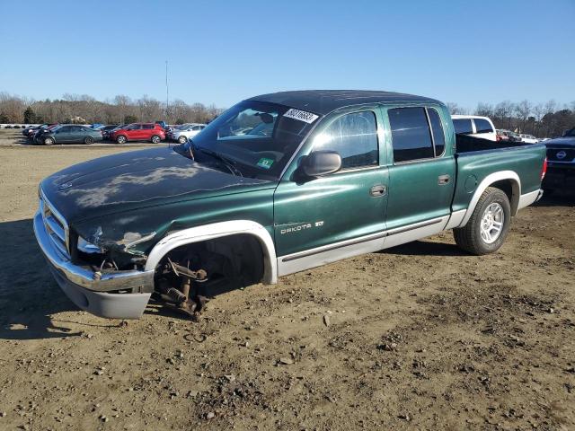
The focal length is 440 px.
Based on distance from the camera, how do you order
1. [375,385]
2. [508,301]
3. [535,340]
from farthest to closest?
[508,301] > [535,340] > [375,385]

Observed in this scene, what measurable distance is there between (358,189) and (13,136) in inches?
1739

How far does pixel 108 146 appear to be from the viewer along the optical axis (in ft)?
95.5

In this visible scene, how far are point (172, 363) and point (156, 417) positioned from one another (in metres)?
0.58

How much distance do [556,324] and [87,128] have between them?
33.1m

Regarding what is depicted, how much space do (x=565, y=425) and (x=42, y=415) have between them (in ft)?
10.2

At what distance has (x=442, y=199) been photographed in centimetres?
480

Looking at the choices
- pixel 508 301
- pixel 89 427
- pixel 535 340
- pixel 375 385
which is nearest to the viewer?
pixel 89 427

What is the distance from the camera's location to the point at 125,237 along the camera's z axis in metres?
2.91

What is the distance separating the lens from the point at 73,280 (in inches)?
117

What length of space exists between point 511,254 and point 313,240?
342cm

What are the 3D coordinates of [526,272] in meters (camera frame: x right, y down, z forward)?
(2.80, 0.67, 5.17)

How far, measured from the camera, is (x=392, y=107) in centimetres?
449

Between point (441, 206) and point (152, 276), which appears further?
point (441, 206)

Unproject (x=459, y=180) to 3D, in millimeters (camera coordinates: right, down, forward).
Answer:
(1913, -385, 4922)

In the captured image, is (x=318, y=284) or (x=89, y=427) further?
(x=318, y=284)

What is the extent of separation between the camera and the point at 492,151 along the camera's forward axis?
530cm

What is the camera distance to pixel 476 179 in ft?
16.8

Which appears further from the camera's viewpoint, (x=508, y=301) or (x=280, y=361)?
(x=508, y=301)

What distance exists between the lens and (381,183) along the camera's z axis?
4180 millimetres

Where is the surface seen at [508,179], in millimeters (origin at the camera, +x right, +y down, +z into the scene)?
(2770, -457, 5559)

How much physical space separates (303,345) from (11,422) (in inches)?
76.9

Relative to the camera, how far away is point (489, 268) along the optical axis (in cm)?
527
